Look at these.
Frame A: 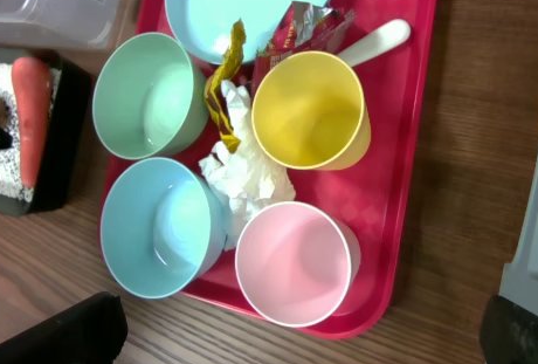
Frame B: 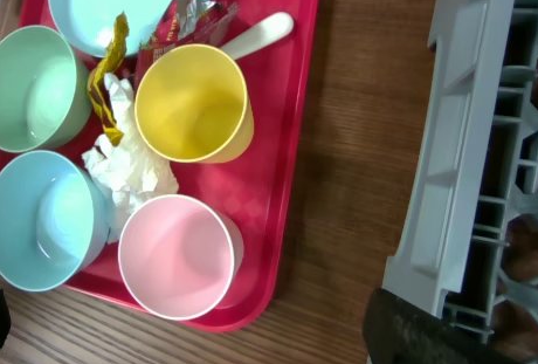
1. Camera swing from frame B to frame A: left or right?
left
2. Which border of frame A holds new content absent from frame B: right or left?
left
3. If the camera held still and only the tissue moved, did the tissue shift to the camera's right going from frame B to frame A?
yes
